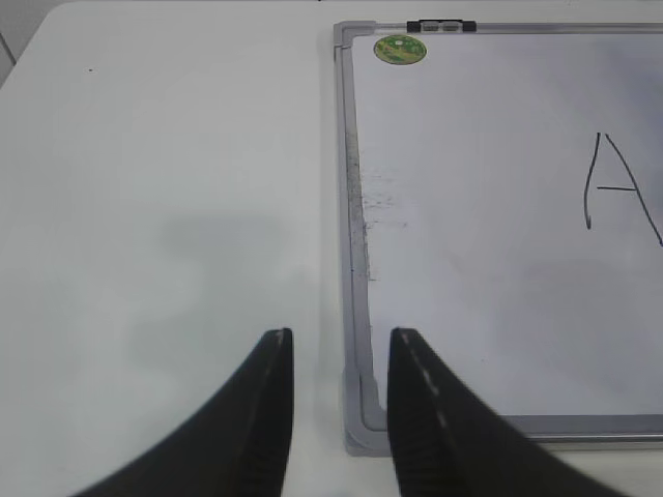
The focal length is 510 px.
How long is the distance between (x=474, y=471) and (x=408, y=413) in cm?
3.0

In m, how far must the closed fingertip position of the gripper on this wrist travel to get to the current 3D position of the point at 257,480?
0.05

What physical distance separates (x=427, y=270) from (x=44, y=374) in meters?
0.25

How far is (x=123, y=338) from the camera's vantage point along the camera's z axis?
12.86 inches

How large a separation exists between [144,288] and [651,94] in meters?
0.48

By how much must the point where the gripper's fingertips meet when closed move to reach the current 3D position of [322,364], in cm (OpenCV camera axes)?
(-0.8, 5.1, 19.5)

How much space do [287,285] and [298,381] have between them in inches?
2.74

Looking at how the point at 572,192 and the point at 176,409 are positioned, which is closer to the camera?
the point at 176,409

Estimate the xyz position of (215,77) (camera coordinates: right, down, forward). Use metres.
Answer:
(-0.114, -0.152, 0.504)

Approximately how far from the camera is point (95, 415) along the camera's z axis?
0.30m

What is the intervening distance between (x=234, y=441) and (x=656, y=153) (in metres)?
0.47

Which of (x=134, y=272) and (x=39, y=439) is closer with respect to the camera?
(x=39, y=439)

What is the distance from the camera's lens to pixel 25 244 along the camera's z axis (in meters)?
0.37

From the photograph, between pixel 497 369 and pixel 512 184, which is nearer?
pixel 497 369

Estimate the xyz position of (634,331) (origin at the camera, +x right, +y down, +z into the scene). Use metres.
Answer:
(0.194, 0.064, 0.329)

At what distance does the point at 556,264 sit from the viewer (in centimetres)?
36.2

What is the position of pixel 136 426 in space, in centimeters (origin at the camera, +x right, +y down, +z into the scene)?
(-11.1, 11.0, 29.2)

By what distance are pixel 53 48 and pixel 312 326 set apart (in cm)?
42.4

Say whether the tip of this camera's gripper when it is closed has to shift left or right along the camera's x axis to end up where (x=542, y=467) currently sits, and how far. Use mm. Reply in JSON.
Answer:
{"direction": "right", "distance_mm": 25}

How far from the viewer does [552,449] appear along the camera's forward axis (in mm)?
285

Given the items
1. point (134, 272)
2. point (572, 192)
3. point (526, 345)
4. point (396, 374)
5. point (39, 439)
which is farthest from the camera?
point (572, 192)

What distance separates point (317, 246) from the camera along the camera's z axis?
373mm

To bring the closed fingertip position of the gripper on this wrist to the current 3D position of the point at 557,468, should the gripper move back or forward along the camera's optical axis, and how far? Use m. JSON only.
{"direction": "back", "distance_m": 0.053}

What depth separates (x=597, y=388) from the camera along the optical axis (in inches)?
11.98

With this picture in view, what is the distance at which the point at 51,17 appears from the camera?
569 mm

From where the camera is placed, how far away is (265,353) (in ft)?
0.33

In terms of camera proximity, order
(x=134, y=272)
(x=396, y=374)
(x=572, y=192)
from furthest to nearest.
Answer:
(x=572, y=192)
(x=134, y=272)
(x=396, y=374)
